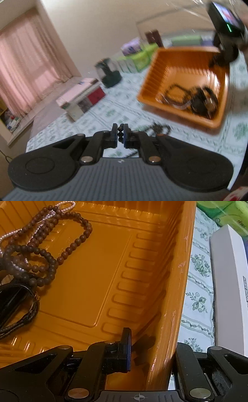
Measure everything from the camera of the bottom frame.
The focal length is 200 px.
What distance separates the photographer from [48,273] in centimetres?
19.6

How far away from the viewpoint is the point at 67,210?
252 mm

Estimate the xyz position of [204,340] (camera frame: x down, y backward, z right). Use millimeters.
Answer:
(64, -311, 128)

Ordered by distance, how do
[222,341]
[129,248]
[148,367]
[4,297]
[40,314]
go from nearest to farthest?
1. [148,367]
2. [4,297]
3. [40,314]
4. [129,248]
5. [222,341]

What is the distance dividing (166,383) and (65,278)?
15.7 cm

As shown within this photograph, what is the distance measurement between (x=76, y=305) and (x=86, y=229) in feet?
0.324

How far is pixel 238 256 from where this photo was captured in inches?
14.24

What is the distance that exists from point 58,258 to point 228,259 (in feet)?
1.026

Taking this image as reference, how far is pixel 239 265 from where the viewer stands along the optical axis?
34.9cm

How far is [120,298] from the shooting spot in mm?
197

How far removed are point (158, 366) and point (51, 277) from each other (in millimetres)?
145

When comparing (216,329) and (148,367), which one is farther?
(216,329)

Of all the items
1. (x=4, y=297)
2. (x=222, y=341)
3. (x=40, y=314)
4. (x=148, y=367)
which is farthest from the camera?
(x=222, y=341)

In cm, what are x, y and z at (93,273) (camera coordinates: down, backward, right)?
(-2.9, -21.1, -3.1)

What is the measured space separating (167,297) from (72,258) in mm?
144

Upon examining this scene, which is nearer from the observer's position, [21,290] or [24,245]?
[21,290]

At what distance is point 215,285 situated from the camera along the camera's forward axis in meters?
0.366

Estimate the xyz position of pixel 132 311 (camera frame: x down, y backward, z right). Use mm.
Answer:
(9, -190, 8)

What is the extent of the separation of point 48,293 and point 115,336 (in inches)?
3.22

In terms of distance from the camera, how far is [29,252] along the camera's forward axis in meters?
0.207

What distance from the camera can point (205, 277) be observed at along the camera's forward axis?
1.204ft

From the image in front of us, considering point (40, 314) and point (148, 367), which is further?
point (40, 314)

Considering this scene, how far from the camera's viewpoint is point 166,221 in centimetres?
24.1
